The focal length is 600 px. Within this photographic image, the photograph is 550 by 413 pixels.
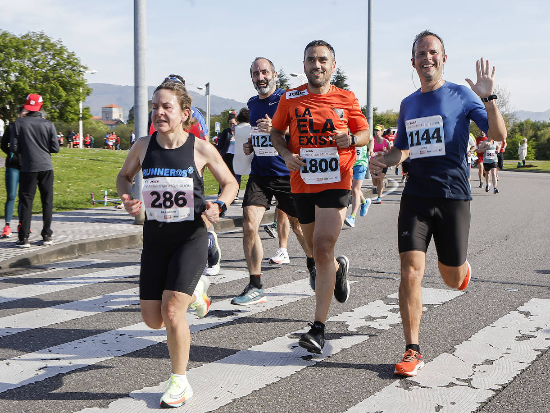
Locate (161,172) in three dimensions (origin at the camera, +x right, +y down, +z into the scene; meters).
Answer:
(-0.68, -0.20, 3.55)

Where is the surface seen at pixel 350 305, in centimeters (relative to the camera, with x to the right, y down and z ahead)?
(69, 90, 544)

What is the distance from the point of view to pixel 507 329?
185 inches

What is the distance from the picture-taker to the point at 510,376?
12.1 ft

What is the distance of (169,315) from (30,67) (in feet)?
141

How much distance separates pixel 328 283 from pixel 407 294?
63cm

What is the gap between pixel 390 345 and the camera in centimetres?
432

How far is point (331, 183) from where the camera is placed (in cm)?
440

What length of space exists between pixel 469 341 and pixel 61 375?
2.85 metres

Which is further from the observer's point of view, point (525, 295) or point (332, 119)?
point (525, 295)

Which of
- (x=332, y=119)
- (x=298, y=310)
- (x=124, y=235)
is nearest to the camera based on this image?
(x=332, y=119)

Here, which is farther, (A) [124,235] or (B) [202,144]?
(A) [124,235]

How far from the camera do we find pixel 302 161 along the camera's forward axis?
443 cm

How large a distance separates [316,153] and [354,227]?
6.68 m

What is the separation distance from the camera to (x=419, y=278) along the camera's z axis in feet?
12.7

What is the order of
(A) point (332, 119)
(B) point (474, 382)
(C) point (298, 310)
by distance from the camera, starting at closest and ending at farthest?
(B) point (474, 382) → (A) point (332, 119) → (C) point (298, 310)

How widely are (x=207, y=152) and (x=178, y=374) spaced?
1.32 metres

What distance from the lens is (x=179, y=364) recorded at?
3.35 meters

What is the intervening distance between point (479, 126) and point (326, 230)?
125 centimetres

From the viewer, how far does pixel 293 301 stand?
5584mm

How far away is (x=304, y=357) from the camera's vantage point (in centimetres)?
407

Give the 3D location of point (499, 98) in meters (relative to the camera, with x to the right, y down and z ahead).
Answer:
(24.97, -11.94, 66.51)

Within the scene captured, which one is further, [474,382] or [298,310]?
[298,310]
